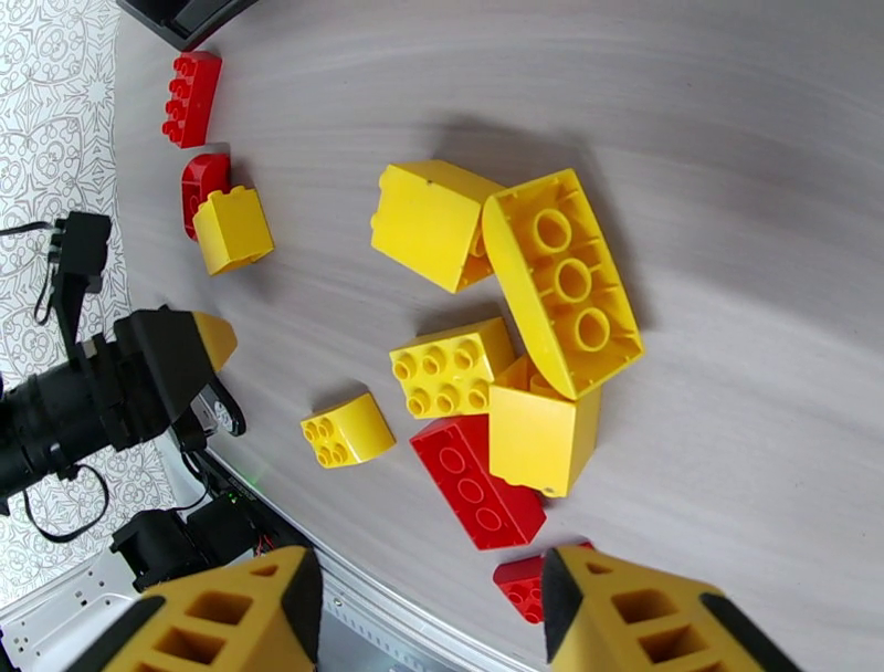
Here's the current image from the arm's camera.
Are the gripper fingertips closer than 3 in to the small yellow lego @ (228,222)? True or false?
False

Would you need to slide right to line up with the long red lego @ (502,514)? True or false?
True

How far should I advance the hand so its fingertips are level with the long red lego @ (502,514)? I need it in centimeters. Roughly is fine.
Approx. 8 cm.

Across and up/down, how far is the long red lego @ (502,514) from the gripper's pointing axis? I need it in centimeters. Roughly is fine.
Right by 2 cm, then down by 7 cm.

